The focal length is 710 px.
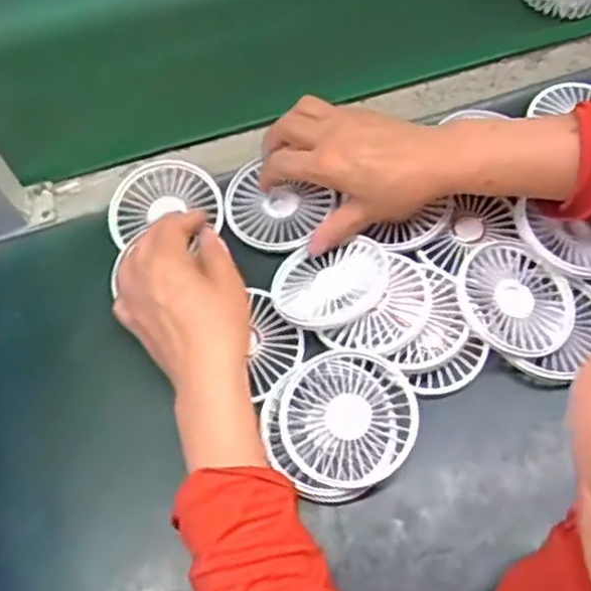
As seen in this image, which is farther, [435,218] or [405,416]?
[435,218]

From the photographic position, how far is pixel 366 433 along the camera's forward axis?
47.5 centimetres

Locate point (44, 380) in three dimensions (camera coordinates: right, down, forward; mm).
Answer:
(-190, 63, 549)

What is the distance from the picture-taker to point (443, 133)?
0.478 metres

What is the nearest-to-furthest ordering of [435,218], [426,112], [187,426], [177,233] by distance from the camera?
[187,426]
[177,233]
[435,218]
[426,112]

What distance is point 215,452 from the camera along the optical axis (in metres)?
0.436

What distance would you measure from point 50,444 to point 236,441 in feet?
0.585

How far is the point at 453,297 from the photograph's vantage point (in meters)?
0.505

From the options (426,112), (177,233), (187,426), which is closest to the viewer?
(187,426)

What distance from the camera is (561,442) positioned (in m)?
0.495

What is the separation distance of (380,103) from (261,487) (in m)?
0.345

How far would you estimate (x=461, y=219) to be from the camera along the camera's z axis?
1.785ft

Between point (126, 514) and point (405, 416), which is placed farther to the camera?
point (126, 514)

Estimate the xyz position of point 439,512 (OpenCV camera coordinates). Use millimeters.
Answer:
(97, 145, 487)

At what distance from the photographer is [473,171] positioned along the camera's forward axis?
18.50 inches

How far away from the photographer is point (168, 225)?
19.78 inches

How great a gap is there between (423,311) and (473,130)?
0.425 ft

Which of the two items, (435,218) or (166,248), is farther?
(435,218)

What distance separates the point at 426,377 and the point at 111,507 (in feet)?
0.807

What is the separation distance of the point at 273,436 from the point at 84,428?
15.5 cm

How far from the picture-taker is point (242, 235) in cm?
55.3

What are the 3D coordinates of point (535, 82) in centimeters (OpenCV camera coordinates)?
(21.4, -19.1, 62.0)

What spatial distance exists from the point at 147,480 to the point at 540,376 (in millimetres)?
296
